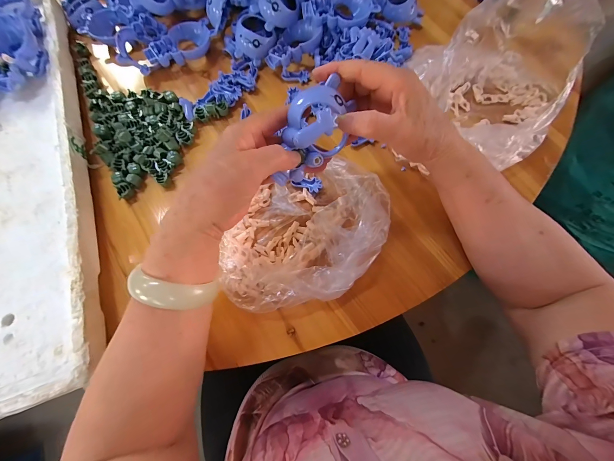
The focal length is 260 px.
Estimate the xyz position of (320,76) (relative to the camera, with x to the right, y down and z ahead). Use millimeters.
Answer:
(12, -136, 229)

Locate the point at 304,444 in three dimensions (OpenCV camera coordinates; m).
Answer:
(-0.002, 0.173, 0.209)

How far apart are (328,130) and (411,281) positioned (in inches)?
7.57

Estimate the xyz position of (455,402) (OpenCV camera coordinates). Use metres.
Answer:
(0.131, 0.152, 0.230)

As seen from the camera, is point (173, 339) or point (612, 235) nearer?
point (173, 339)

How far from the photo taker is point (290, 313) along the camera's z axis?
0.288 metres

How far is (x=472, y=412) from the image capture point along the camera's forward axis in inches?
8.60

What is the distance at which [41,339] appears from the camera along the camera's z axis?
256mm

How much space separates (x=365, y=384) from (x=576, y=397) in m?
0.191

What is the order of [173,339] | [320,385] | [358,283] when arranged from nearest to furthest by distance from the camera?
1. [173,339]
2. [358,283]
3. [320,385]

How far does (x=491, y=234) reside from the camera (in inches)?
9.82

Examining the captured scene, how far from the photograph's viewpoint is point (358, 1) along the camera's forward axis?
1.211 feet

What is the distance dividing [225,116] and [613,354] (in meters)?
0.468

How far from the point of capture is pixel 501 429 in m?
0.198

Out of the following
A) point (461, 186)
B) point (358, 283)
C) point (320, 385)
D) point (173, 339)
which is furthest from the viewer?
point (320, 385)

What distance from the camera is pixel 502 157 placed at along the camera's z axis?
0.312m

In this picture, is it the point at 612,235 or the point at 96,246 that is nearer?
the point at 96,246

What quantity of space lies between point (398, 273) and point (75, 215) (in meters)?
0.365

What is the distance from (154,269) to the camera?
196mm

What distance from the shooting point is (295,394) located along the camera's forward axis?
0.331 m

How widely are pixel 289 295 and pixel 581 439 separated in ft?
0.765

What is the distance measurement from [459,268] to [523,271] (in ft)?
0.188

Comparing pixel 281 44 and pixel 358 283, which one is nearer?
pixel 358 283
